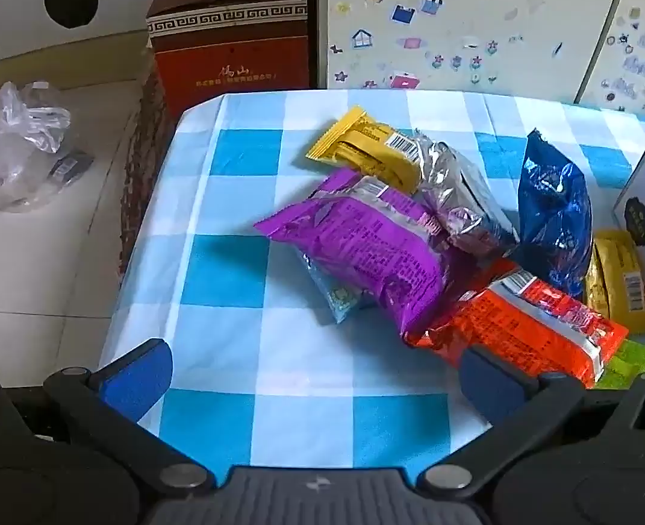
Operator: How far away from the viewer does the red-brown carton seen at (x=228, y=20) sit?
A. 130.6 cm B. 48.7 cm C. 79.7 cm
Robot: B. 48.7 cm
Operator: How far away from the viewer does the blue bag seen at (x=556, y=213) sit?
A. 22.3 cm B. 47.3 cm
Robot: A. 22.3 cm
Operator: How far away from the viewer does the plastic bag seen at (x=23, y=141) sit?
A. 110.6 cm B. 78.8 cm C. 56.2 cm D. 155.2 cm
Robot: C. 56.2 cm
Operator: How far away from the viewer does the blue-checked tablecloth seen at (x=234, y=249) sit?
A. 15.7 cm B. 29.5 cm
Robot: B. 29.5 cm
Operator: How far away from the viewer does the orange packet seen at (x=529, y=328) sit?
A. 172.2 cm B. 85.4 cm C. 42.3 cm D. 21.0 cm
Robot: D. 21.0 cm
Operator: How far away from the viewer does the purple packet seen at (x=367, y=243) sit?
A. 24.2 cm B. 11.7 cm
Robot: A. 24.2 cm
